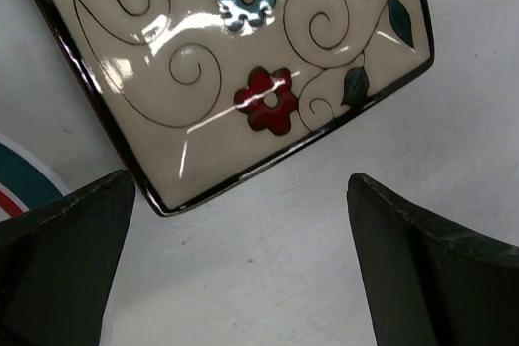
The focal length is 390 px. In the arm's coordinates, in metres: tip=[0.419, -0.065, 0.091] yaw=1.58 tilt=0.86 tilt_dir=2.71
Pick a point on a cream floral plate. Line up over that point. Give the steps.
Cream floral plate: pixel (227, 26)
Spot straight below the gripper: (189, 155)
Error right in the picture ≈ 0.024 m
Error up in the picture ≈ 0.068 m
Picture right, in the arm's axes = (cos(yaw), sin(yaw)) = (cos(1.58), sin(1.58)) = (-0.009, 1.000)
Picture up, in the arm's axes = (-sin(yaw), cos(yaw)) = (-1.000, -0.009)
Move = error right × picture right + error up × picture up = 0.024 × (-0.009, 1.000) + 0.068 × (-1.000, -0.009) = (-0.068, 0.023) m
Target = tip + move = (0.419, -0.065) + (-0.068, 0.023) = (0.351, -0.042) m
Distance to move = √((-0.068)² + 0.023²) = 0.072 m
Lined up before moving (within 0.02 m)? 0.072 ≥ 0.02, so no
